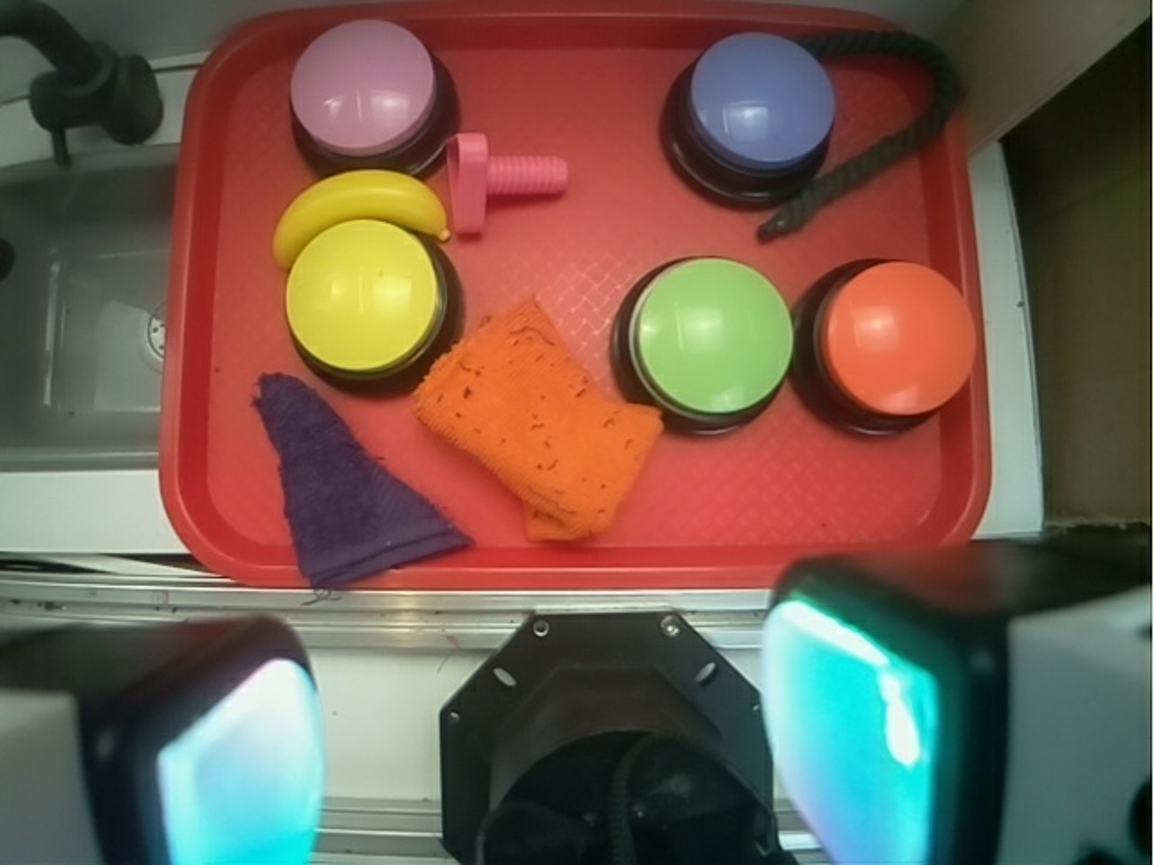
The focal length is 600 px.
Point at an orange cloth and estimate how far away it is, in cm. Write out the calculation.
Position in the image: (538, 417)
Edges: (460, 340), (623, 504)
Apparent span = √((623 - 460)² + (504 - 340)²) = 231 px
Real span ≈ 10.1 cm
Distance = focal length × real span / apparent span = 600 × 10.1 / 231 = 26.2 cm
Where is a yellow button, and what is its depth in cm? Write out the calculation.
Position in the image: (365, 298)
Edges: (366, 220), (366, 382)
Apparent span = 382 - 220 = 162 px
Real span ≈ 7.4 cm
Distance = focal length × real span / apparent span = 600 × 7.4 / 162 = 27.4 cm
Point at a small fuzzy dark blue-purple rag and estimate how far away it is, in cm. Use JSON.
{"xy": [345, 485], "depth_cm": 27.5}
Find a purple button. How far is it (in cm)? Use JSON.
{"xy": [758, 103], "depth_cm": 27.9}
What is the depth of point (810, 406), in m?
0.296
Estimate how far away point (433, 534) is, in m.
0.279
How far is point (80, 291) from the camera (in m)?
0.304
